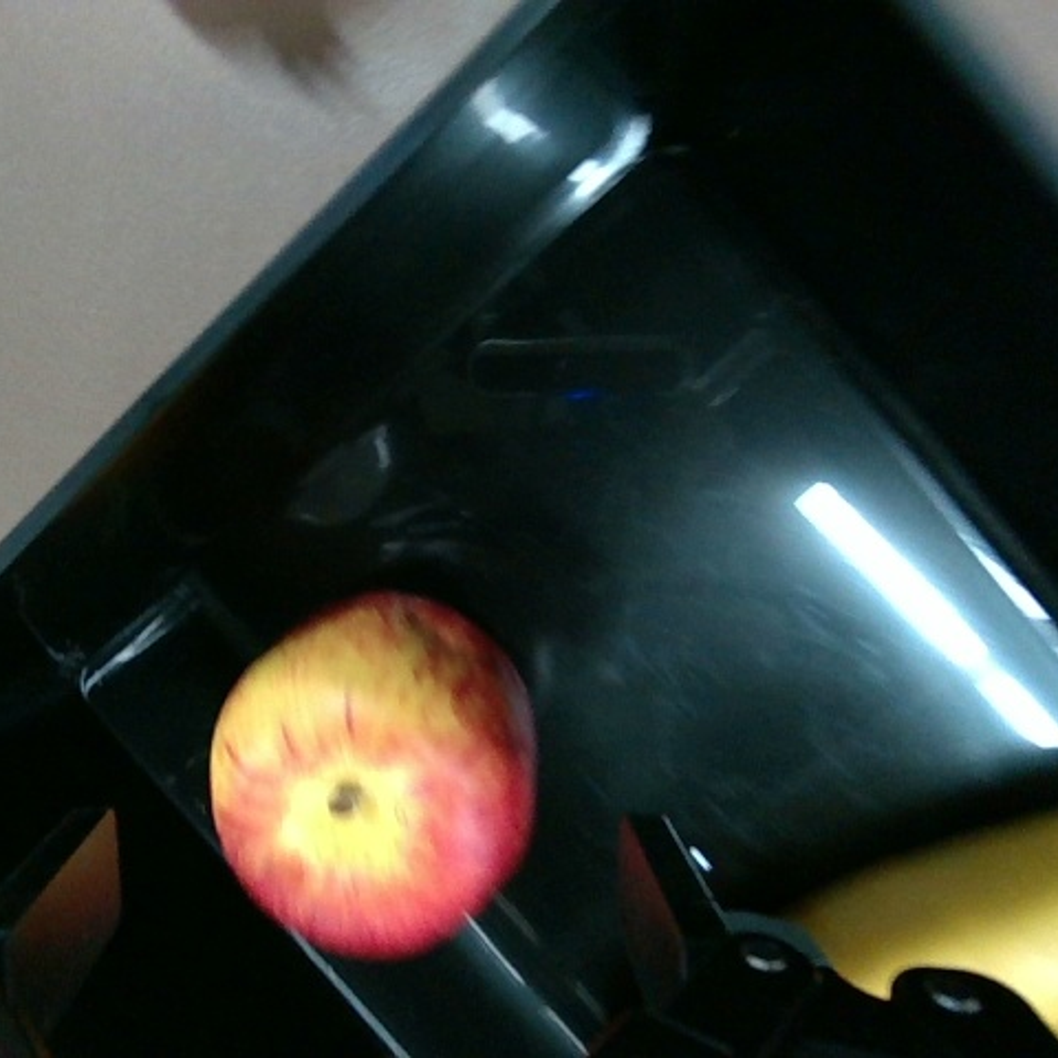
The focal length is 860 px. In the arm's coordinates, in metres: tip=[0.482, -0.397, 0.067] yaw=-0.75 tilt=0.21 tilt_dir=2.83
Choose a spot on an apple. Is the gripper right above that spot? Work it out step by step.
Apple: at (373, 759)
Where the gripper would land: (367, 861)
Gap right in the image ≈ 0.001 m
Gap up in the image ≈ 0.022 m
Image right, in the arm's axes = (cos(yaw), sin(yaw)) = (cos(-0.75), sin(-0.75)) = (0.732, -0.682)
Image up, in the arm's axes = (-sin(yaw), cos(yaw)) = (0.682, 0.732)
Move = gap right × image right + gap up × image up = 0.001 × (0.732, -0.682) + 0.022 × (0.682, 0.732) = (0.016, 0.015) m
Target = tip + move = (0.482, -0.397) + (0.016, 0.015) = (0.498, -0.382) m
Length of the move = √(0.016² + 0.015²) = 0.022 m
Lined up (within 0.02 m)? 0.022 ≥ 0.02, so no
